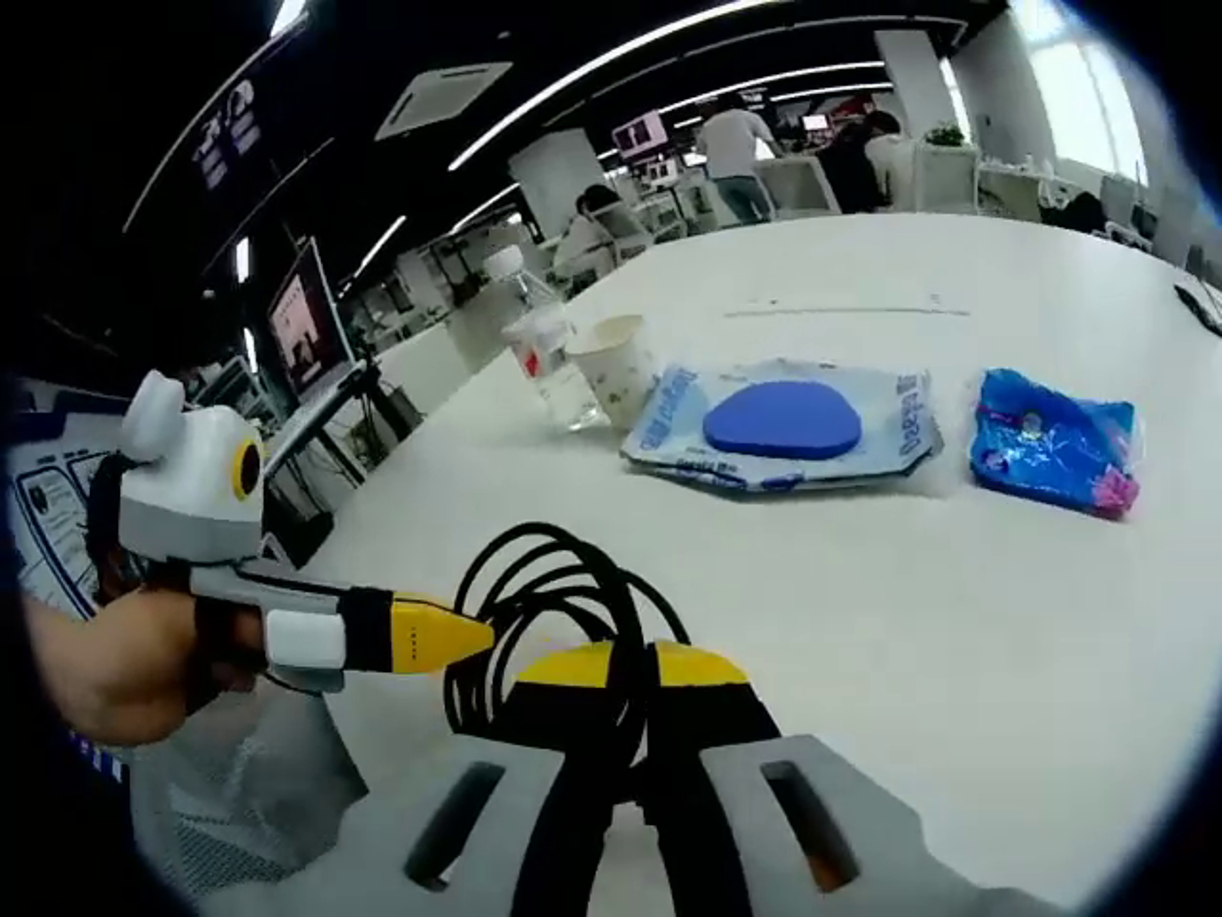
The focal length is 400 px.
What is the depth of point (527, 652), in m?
0.208
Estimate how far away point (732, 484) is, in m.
0.237
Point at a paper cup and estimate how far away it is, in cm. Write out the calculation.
Pixel: (613, 358)
Edges: (592, 389), (650, 353)
Size in the image = sqrt((650 - 592)^2 + (389 - 353)^2) = 68 px
True size ≈ 5.4 cm
Distance from the camera = focal length * true size / size in the image = 400 * 5.4 / 68 = 31.8 cm
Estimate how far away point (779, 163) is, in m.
1.473
